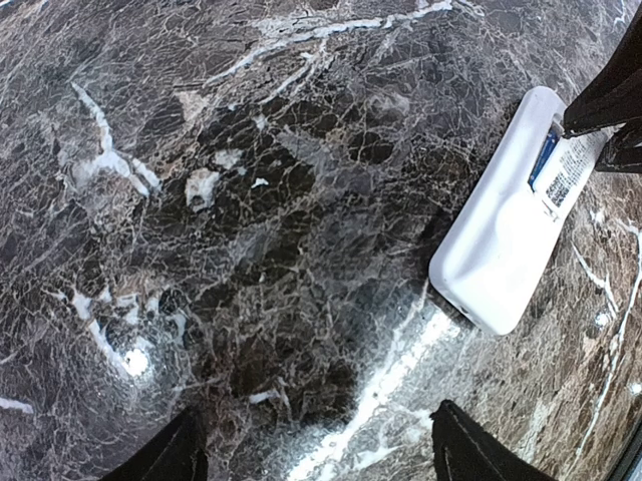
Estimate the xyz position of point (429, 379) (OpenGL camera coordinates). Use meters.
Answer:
(0.050, -0.058, -0.133)

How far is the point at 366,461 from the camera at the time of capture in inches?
4.90

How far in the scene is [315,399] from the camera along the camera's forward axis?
124 millimetres

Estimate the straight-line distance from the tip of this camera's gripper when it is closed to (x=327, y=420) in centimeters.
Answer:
3.6

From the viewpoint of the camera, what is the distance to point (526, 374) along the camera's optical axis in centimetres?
14.2

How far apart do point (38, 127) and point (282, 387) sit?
0.153 metres

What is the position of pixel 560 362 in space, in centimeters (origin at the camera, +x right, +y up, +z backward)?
(13.6, -6.6, -14.7)

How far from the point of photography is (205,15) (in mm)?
131

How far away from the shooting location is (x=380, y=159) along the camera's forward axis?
138 millimetres

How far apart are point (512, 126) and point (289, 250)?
0.400 feet

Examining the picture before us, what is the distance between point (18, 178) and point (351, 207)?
145 mm

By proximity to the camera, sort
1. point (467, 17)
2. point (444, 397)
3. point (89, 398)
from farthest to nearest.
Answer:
point (467, 17)
point (444, 397)
point (89, 398)

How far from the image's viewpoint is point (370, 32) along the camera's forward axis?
14.5cm

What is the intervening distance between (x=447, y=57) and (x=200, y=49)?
0.122m

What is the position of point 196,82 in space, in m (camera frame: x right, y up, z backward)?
(-0.049, 0.066, -0.128)

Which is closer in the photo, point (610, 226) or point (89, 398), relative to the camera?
point (89, 398)

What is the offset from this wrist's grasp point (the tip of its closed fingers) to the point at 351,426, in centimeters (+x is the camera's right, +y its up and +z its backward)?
(1.3, -2.1, -3.3)

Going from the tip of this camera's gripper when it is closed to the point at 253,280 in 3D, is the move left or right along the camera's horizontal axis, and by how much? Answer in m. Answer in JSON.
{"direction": "left", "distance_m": 0.024}

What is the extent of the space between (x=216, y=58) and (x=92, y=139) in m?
0.063

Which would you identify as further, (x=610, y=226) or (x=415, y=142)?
(x=610, y=226)

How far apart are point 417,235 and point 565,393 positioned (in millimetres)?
135

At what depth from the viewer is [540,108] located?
5.46 inches

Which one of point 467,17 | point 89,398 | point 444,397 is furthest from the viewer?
point 467,17

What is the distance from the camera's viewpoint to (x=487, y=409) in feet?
0.448

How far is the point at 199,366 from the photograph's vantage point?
11.8 cm

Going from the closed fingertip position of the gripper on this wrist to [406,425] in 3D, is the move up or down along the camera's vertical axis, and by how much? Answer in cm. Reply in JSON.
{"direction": "down", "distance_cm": 2.4}

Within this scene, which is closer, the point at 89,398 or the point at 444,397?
the point at 89,398
